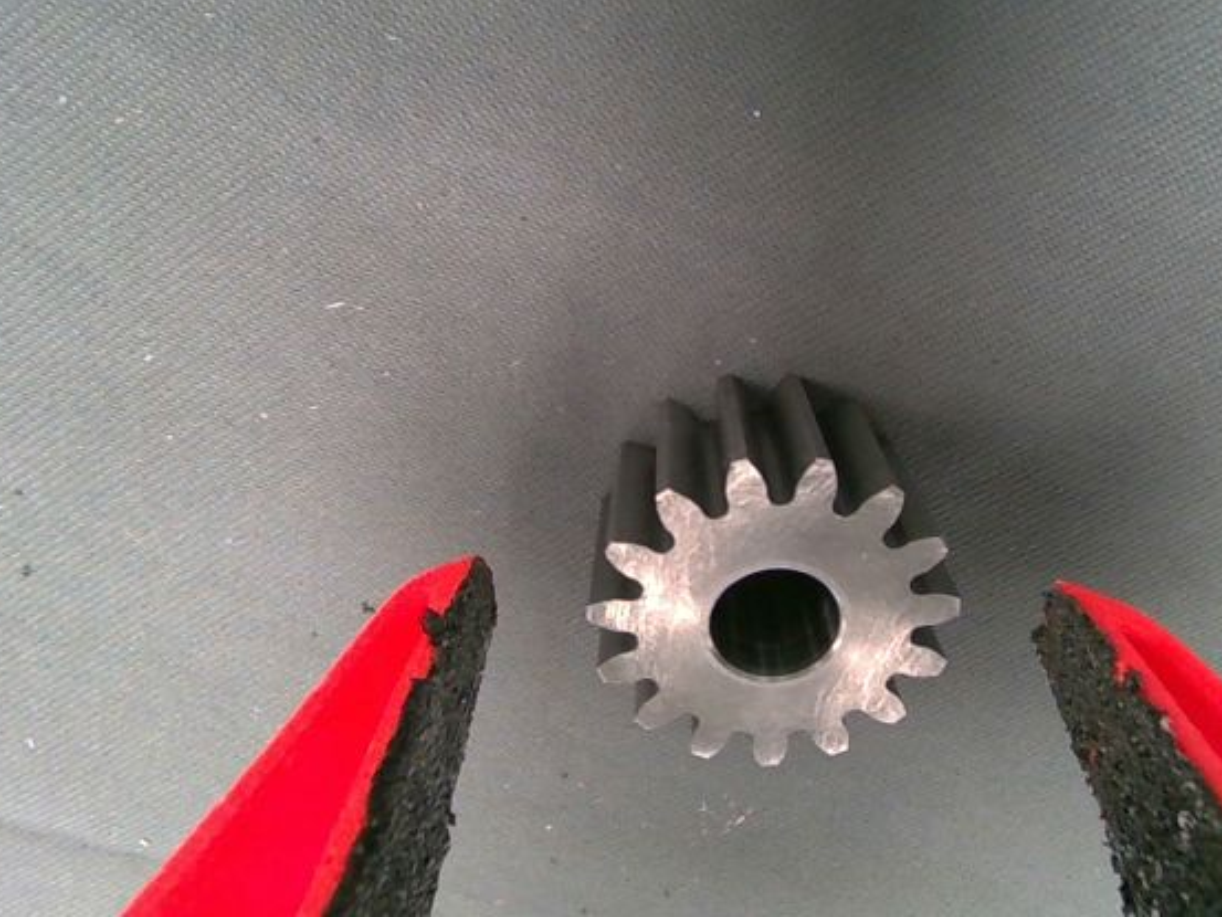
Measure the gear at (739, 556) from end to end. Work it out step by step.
True size ≈ 4.2 cm
Endpoints: (661, 429), (847, 732)
Size in the image = √((847 − 661)² + (732 − 429)²) = 356 px
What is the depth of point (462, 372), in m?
0.108
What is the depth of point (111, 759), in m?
0.131
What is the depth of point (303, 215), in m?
0.100
